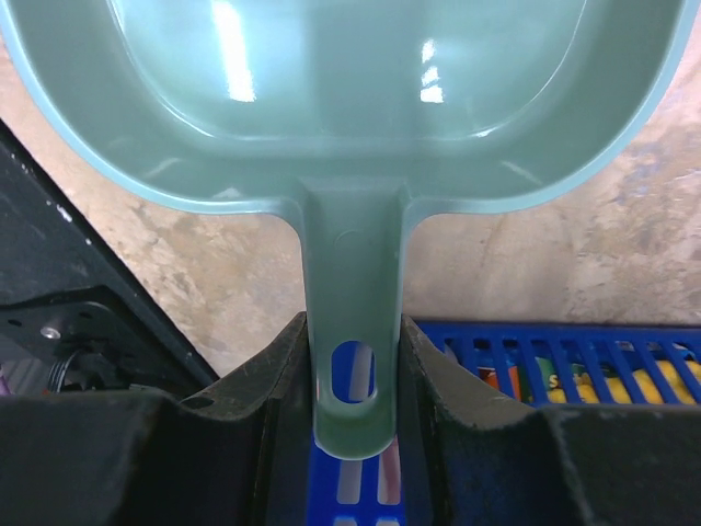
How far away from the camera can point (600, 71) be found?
10.9 centimetres

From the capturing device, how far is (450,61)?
0.403ft

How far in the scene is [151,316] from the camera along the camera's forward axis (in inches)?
9.15

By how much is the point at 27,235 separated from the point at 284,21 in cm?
15.1

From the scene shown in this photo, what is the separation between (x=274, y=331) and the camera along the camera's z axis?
249 millimetres

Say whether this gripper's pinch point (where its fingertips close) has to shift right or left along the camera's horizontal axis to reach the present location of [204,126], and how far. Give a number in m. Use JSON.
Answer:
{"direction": "left", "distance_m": 0.044}

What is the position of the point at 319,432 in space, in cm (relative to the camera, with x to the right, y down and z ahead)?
(-1.2, 4.9, 13.0)

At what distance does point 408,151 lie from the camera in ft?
0.42

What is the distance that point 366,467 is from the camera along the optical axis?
0.17 meters

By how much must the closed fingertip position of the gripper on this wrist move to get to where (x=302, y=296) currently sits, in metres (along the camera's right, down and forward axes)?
(-0.028, -0.004, 0.074)

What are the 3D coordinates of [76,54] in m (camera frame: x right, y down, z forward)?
(-0.066, -0.050, 0.099)

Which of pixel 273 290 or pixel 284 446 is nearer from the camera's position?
pixel 284 446

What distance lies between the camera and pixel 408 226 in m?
0.11

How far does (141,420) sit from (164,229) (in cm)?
16.6

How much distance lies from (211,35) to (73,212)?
10.9 centimetres

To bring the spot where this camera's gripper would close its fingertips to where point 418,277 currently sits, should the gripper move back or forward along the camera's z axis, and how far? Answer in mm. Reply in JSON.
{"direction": "forward", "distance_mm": 63}

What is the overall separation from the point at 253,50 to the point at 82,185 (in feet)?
0.33

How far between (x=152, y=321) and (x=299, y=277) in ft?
0.30

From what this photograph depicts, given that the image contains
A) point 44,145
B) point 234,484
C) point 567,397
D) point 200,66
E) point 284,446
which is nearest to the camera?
point 234,484

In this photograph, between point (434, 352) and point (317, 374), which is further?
point (317, 374)

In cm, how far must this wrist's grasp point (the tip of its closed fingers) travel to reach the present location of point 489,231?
7.8

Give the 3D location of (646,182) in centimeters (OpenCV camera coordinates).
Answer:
(11.3, -3.4, 16.7)

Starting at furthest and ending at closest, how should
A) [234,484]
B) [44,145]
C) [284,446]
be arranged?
[44,145] > [284,446] > [234,484]

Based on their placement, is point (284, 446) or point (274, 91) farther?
point (274, 91)

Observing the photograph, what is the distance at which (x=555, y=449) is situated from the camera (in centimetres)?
3.6

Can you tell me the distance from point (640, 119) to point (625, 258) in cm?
12.4

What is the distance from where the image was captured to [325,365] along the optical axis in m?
0.12
